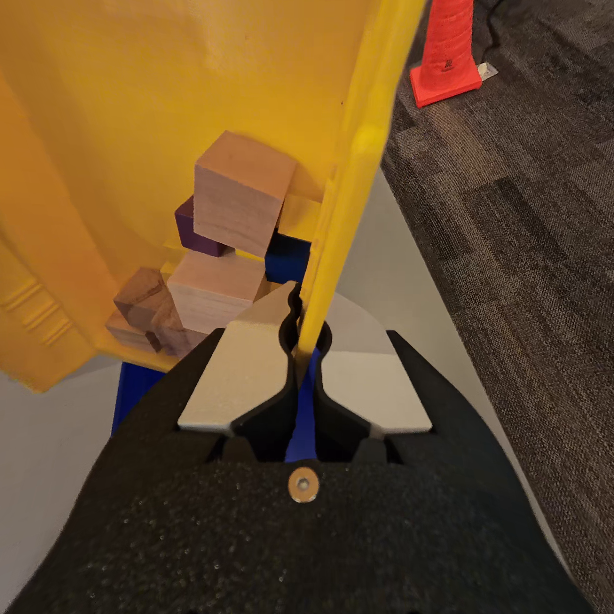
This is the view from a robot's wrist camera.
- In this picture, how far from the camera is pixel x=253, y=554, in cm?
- around 4.1 cm
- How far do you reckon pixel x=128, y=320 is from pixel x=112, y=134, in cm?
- around 12.1 cm
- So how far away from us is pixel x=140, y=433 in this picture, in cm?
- around 6.1 cm
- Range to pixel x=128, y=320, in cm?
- around 19.4 cm
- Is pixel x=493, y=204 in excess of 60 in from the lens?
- nope
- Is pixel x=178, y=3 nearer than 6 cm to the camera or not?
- nope
